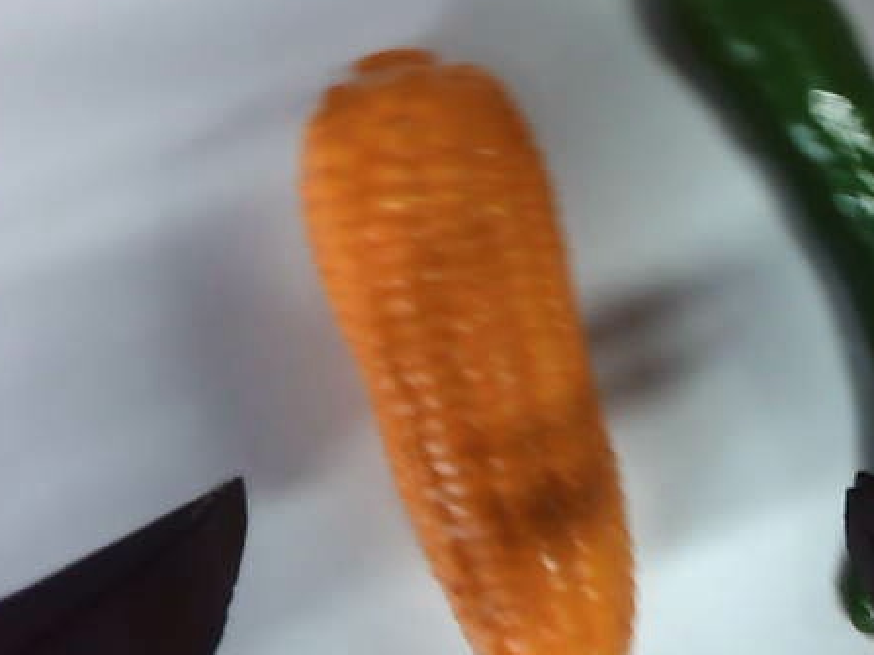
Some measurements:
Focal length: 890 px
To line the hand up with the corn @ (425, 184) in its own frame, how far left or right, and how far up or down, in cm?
2.1 cm left, 4.1 cm up
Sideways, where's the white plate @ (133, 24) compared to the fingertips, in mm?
94 mm left
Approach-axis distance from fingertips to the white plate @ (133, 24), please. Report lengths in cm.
9.8 cm
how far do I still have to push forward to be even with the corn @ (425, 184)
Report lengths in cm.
3.6 cm
